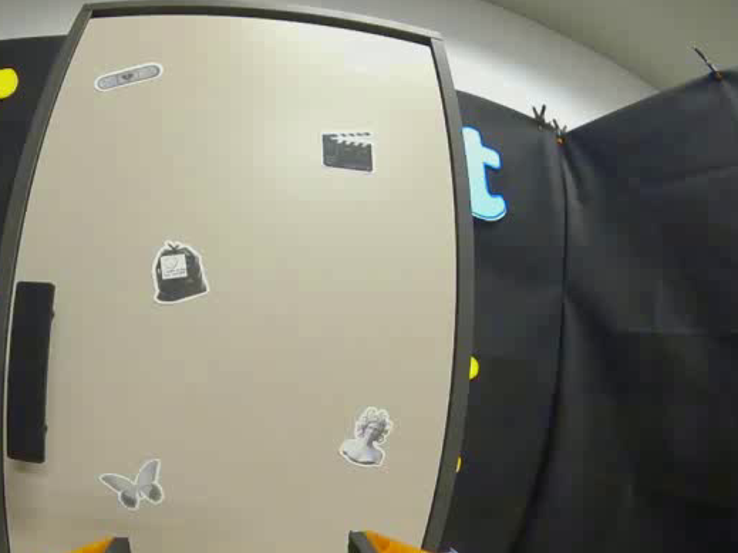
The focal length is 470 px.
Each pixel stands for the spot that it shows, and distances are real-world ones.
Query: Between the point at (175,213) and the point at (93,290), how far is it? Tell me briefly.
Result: roughly 91 mm
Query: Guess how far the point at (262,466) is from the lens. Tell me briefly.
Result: Somewhere near 309 mm.
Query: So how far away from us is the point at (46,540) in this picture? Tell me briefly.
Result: 245 mm, roughly.
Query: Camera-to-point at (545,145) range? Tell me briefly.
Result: 1115 mm, roughly.
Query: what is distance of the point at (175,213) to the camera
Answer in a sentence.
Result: It's roughly 324 mm from the lens.
